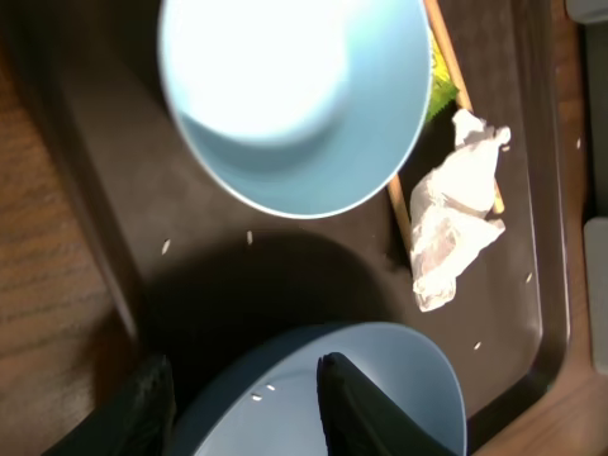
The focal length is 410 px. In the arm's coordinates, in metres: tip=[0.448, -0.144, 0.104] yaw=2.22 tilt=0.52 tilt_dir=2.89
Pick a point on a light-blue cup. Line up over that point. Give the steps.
Light-blue cup: pixel (298, 108)
Where the gripper would land: (149, 271)
Error right in the image ~ 0.075 m
Error up in the image ~ 0.077 m
Image right, in the arm's axes = (cos(yaw), sin(yaw)) = (cos(2.22), sin(2.22)) = (-0.605, 0.797)
Image up, in the arm's axes = (-sin(yaw), cos(yaw)) = (-0.797, -0.605)
Move = error right * image right + error up * image up = 0.075 * (-0.605, 0.797) + 0.077 * (-0.797, -0.605) = (-0.107, 0.013) m
Goal = tip + move = (0.448, -0.144) + (-0.107, 0.013) = (0.341, -0.131) m
Distance to move = sqrt((-0.107)**2 + 0.013**2) = 0.108 m
Lined up to begin with (within 0.02 m)? 0.108 >= 0.02, so no
